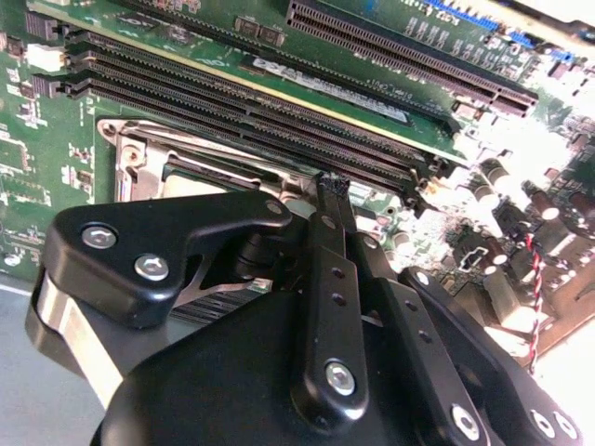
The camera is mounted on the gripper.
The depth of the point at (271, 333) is 74 millimetres.
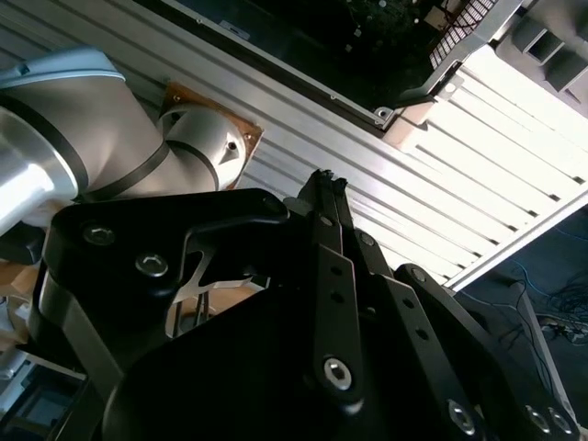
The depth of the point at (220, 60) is 516 millimetres.
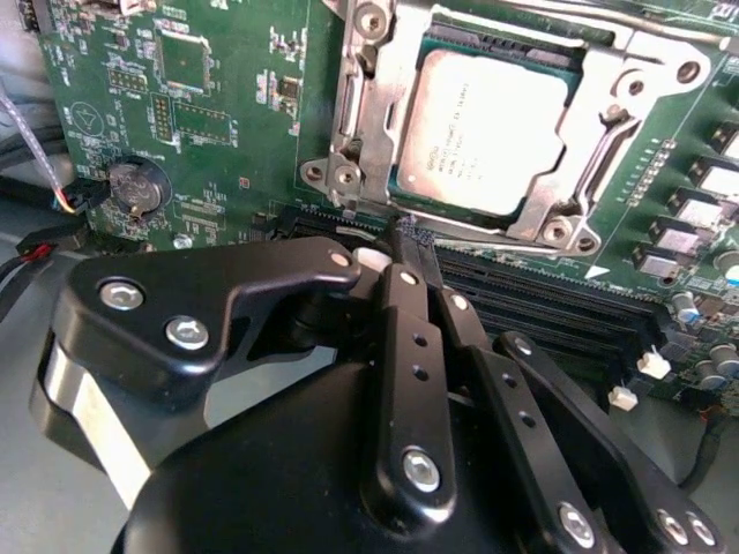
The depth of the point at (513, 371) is 99 millimetres.
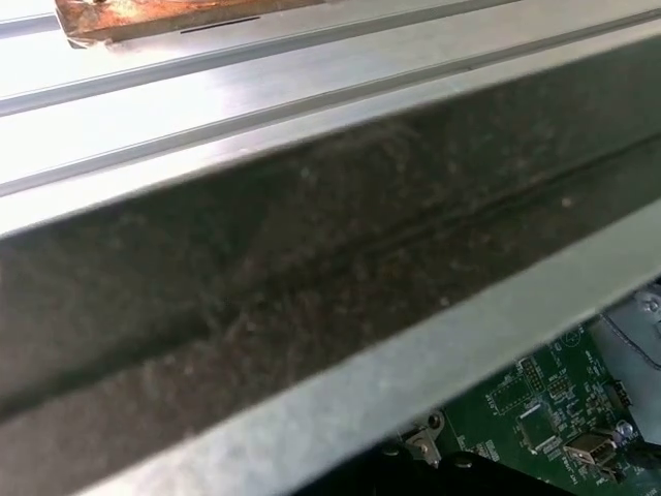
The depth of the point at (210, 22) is 219 millimetres.
